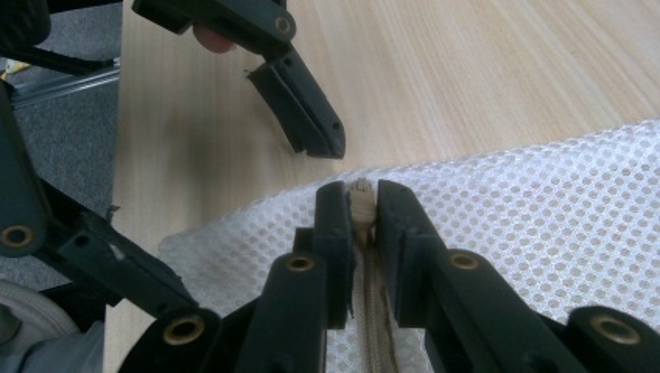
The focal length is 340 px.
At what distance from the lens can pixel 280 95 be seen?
0.115 meters

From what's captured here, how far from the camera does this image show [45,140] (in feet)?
3.310

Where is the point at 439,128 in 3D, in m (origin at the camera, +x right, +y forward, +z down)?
(0.045, 0.136, -0.024)

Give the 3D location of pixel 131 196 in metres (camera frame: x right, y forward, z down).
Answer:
(-0.085, 0.145, 0.004)

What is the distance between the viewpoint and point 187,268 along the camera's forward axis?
125mm

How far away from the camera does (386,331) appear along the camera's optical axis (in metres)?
0.094

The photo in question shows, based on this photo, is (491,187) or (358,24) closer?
(491,187)

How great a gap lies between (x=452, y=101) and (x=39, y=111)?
1.340 metres

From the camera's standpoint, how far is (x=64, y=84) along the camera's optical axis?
107.7cm

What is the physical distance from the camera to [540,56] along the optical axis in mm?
141

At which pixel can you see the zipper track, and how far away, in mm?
[375, 327], 94 mm

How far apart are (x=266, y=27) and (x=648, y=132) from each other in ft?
0.452

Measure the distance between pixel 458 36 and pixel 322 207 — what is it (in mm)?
114

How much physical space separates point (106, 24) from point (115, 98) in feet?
1.164

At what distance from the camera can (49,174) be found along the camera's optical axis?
3.151 ft

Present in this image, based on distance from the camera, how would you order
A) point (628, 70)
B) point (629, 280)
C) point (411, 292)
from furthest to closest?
point (628, 70)
point (629, 280)
point (411, 292)

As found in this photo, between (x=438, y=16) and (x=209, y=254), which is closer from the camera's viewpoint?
(x=209, y=254)

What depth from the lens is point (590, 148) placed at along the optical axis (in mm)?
122
